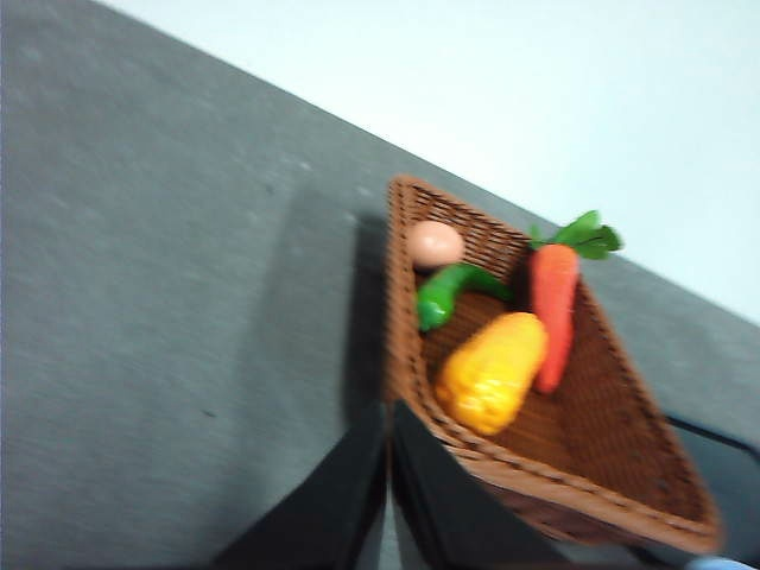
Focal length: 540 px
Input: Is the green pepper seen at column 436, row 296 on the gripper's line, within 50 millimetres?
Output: No.
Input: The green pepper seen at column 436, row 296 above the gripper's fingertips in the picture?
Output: Yes.
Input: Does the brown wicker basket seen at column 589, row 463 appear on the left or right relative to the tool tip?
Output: Right, that's it.
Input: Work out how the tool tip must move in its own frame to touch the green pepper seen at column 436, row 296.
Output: In the end effector's own frame, reaching the green pepper seen at column 436, row 296 takes a move of 3.1 centimetres right, 6.3 centimetres down and 23.4 centimetres forward.
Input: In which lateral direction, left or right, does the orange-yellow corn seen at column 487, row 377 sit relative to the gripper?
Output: Right.
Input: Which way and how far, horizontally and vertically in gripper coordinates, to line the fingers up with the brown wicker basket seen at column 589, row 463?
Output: You'd move 12.6 centimetres right and 15.5 centimetres down.
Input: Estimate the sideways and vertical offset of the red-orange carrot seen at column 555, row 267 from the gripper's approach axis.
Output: The gripper should go 13.6 centimetres right and 7.1 centimetres down.
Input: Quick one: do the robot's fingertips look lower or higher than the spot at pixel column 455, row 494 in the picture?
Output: The robot's fingertips are higher in the picture.
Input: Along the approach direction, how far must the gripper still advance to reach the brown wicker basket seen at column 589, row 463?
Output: 17.7 centimetres forward.
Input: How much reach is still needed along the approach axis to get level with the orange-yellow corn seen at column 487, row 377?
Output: About 15.0 centimetres, forward only.
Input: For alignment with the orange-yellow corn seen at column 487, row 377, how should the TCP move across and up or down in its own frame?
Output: It's 5.2 centimetres right and 7.7 centimetres down.
